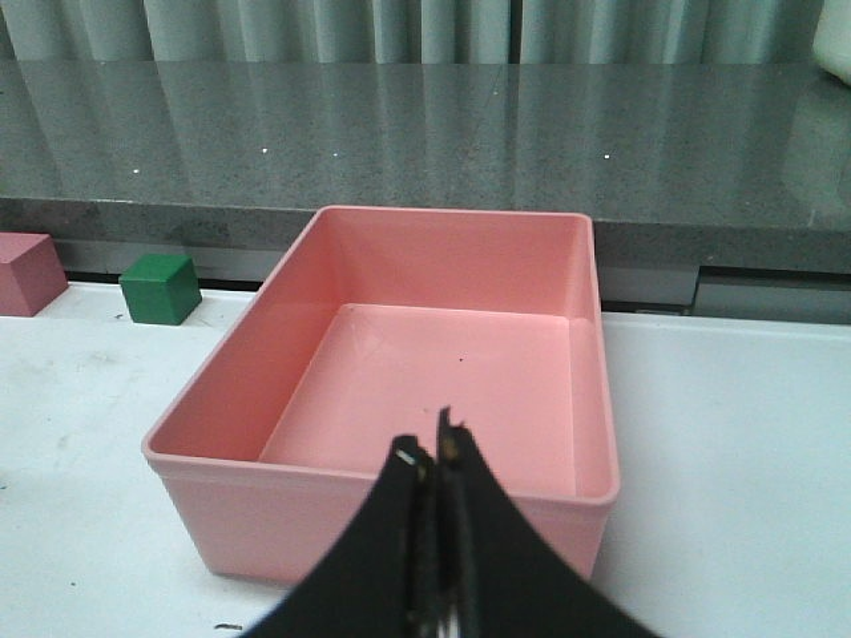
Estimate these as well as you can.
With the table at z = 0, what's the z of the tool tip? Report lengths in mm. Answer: 249
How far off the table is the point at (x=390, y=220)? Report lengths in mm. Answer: 96
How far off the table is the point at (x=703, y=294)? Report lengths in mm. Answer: 19
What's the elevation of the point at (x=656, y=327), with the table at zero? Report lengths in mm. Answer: 0
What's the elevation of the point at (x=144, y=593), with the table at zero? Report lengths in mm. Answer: 0
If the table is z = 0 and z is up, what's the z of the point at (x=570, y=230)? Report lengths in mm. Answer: 92
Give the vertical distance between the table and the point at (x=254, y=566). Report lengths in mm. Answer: 17
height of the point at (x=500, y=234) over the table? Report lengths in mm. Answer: 87
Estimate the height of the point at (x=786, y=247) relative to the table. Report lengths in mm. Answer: 76
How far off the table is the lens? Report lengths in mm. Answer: 338
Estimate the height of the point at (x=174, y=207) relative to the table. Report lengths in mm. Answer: 91
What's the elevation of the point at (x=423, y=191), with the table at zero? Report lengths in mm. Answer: 92
